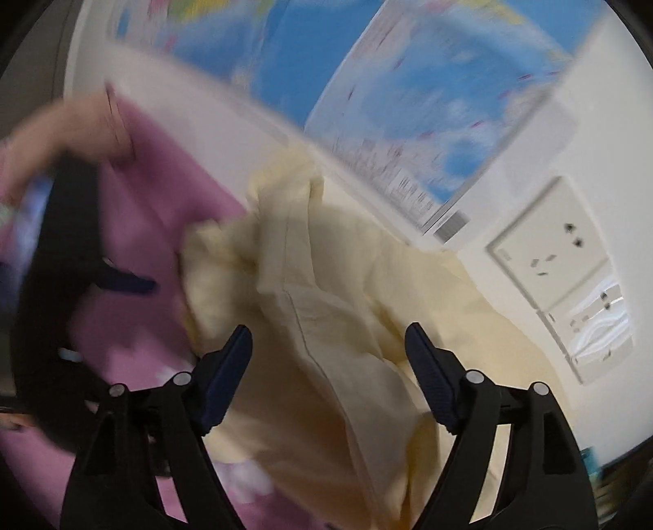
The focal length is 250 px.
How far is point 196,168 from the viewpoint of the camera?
27.6 cm

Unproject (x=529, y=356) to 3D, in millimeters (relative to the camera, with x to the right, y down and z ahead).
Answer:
(225, 95, 210)

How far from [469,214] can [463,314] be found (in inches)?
3.59

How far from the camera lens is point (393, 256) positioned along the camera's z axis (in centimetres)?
22.2

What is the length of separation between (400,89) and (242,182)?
0.621 ft

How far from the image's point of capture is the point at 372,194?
0.701 feet

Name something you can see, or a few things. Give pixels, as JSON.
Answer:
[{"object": "cream garment", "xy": [347, 326]}]

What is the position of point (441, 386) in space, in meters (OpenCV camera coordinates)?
(0.038, 0.039, 0.075)

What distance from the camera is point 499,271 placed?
0.633 ft

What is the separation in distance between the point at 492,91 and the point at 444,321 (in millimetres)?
197

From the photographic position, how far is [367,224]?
22.9 cm

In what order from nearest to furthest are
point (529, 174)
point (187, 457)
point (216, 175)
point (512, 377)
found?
point (187, 457) → point (529, 174) → point (512, 377) → point (216, 175)

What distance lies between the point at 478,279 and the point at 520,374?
0.132 meters

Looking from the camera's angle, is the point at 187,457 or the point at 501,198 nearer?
the point at 187,457

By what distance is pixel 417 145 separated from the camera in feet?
0.577

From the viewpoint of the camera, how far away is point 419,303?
0.207 m

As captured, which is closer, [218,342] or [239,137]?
[218,342]

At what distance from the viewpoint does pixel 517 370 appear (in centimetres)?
21.1
